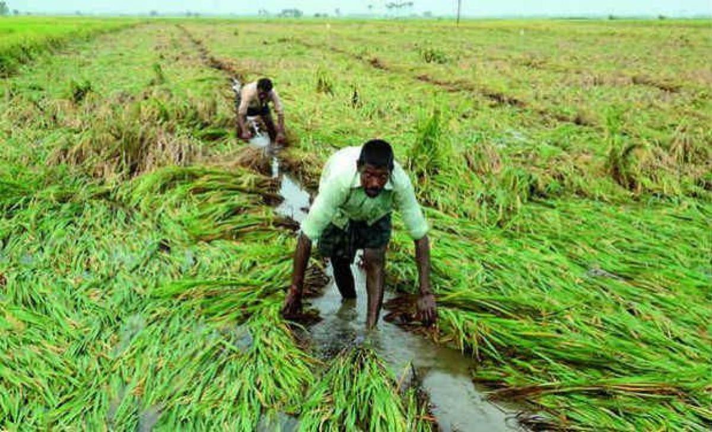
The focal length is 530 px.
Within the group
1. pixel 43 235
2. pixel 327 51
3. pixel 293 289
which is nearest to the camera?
pixel 293 289

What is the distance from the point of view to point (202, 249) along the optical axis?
3887 millimetres

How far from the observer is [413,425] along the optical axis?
2.39 metres

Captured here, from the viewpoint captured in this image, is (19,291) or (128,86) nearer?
(19,291)

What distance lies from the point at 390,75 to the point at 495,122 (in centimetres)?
573

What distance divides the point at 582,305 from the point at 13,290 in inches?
138

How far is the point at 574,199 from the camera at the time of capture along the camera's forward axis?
16.6 ft

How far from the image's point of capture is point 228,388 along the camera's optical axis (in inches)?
98.3

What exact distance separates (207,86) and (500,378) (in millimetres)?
8981

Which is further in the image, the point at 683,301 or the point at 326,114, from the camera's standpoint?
the point at 326,114

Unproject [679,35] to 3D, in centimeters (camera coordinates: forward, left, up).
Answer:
(3117, -1914, 1065)

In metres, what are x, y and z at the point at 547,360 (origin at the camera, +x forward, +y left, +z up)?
(2.78, -1.01, -0.77)

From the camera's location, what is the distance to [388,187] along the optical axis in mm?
2551

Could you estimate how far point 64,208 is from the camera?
4.35 meters

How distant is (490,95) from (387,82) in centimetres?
249

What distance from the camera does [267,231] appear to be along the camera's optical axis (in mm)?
4328

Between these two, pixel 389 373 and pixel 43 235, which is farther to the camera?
pixel 43 235

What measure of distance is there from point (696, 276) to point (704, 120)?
21.1 ft

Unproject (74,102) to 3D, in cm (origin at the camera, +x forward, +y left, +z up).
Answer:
(783, 419, 169)

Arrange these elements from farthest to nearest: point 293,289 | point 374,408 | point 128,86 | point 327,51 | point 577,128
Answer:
point 327,51 > point 128,86 > point 577,128 > point 293,289 > point 374,408

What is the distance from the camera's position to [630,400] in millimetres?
2498

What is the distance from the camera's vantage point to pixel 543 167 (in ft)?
19.1

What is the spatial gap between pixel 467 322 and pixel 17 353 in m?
2.40
